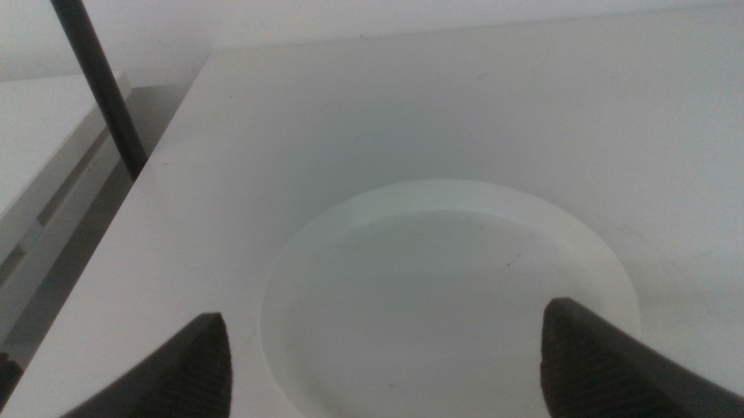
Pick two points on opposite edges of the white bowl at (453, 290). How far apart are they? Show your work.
Real size ≈ 18.5 cm
Edge pixels: (265, 298), (635, 298)
Size in pixels = 635 − 265 = 370 px
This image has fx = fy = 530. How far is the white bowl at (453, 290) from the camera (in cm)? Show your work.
Distance = focal length × real size / size in pixels = 530 × 18.5 / 370 = 26.5 cm
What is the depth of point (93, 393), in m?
0.261
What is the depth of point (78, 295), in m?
0.319
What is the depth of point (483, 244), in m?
0.312
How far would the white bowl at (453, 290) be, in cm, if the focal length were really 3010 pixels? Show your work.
Distance = focal length × real size / size in pixels = 3010 × 18.5 / 370 = 150.5 cm
